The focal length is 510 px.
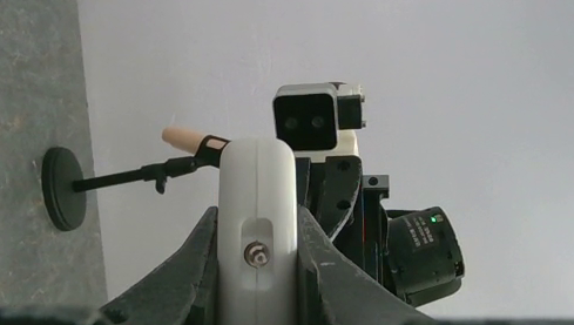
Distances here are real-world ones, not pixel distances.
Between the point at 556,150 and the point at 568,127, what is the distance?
5.0 cm

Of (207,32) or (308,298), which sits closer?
(308,298)

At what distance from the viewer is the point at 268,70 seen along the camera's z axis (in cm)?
92.2

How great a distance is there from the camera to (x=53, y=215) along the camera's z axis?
0.632 metres

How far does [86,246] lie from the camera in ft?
2.454

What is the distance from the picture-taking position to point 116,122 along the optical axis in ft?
2.898

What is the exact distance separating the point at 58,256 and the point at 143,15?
482 millimetres

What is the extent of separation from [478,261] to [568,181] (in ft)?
0.725

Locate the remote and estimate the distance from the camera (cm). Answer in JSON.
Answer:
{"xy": [256, 223], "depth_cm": 10.8}

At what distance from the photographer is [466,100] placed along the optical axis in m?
0.932

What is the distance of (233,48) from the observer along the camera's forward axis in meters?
0.924

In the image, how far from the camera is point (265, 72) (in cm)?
92.1

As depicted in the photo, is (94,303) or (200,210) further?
(200,210)

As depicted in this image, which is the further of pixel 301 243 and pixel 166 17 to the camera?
pixel 166 17

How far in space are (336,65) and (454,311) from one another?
48.0cm

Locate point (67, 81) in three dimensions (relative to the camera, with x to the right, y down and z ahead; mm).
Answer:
(-342, -126, 768)

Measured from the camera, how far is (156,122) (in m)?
0.892

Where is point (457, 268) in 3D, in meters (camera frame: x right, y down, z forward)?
(0.121, 0.075, 0.367)
